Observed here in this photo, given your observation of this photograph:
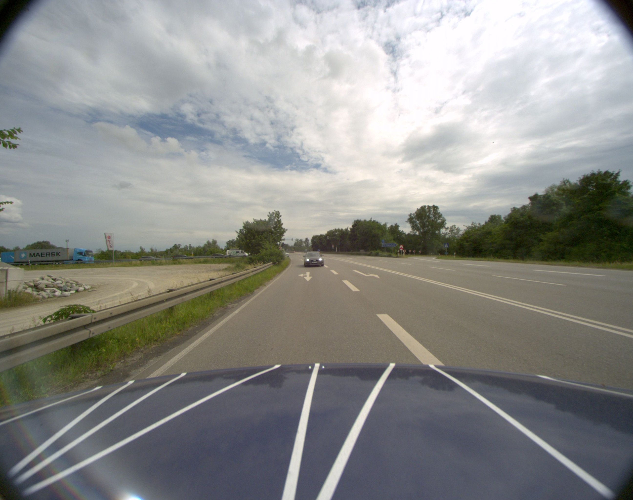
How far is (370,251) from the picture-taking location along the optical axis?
149 feet

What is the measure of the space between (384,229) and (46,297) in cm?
4721

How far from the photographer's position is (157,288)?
2073 cm

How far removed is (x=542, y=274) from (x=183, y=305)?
15441 millimetres

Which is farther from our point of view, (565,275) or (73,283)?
(73,283)

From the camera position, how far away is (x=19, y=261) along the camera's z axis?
53.8m

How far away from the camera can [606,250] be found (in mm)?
19743

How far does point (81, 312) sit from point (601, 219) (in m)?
44.2

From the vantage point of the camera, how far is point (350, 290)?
350 inches

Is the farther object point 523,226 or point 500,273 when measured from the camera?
point 523,226

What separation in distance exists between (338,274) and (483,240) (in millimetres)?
36083

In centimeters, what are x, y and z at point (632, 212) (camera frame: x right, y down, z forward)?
(2714, -349, 1914)

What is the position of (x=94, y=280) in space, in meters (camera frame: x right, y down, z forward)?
(-27.14, 3.43, 26.98)

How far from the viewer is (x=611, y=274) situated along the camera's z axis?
33.7 feet

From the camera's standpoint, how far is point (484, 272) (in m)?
12.9

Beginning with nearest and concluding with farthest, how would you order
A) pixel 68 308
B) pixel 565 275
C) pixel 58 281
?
pixel 565 275 → pixel 68 308 → pixel 58 281

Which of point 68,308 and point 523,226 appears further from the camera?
point 523,226

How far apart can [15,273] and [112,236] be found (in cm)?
4540

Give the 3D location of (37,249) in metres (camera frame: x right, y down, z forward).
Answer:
(-68.15, -0.74, 54.00)

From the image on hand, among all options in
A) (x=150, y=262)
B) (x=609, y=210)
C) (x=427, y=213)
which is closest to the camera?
(x=609, y=210)

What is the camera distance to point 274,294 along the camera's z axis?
344 inches

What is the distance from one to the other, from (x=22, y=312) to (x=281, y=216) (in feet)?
103

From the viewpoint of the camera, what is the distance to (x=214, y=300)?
22.0 feet
